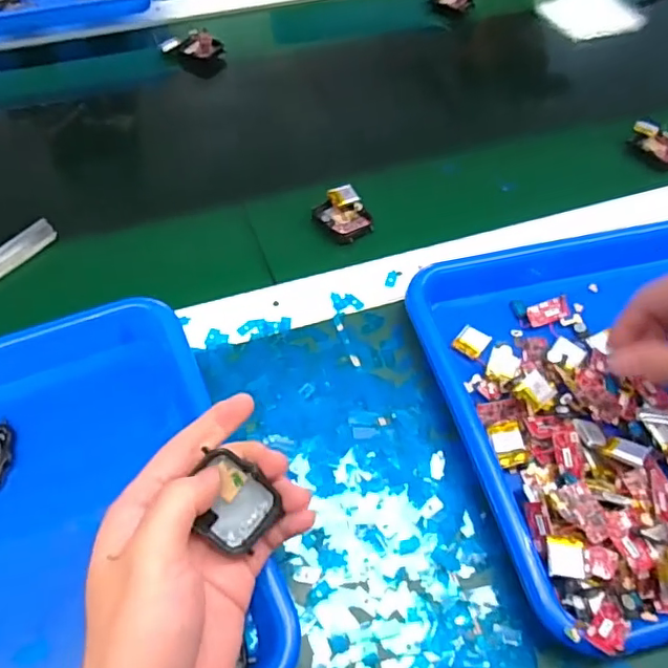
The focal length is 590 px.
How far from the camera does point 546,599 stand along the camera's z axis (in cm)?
30.3

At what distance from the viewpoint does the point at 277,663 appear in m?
0.280

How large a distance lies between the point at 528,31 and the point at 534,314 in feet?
3.179

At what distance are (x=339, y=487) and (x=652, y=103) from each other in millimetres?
1229

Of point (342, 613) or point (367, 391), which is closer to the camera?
point (342, 613)

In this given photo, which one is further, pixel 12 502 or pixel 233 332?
pixel 233 332

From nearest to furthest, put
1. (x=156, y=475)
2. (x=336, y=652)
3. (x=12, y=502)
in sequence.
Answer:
1. (x=156, y=475)
2. (x=336, y=652)
3. (x=12, y=502)

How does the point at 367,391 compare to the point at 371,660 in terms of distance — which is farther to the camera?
the point at 367,391

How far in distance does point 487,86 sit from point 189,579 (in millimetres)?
1193

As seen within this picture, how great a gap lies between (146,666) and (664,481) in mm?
291

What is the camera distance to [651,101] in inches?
48.75

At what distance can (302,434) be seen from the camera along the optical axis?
0.371 metres

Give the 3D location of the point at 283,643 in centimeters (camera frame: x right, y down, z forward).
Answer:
(-2.5, 15.2, 28.5)

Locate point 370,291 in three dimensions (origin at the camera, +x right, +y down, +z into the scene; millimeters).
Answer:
(26, -32, 440)

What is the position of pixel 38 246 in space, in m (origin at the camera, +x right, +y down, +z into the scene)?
(-0.230, -0.067, 0.441)

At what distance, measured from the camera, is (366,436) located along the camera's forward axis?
376mm

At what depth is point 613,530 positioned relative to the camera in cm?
32.0

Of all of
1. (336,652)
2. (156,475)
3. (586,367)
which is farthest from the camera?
(586,367)

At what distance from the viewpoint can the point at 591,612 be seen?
30.6cm

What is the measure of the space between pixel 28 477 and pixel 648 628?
35.4cm

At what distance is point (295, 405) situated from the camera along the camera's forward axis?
0.382 m

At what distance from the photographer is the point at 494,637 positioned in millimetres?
318

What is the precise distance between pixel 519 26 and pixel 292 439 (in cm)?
110.1
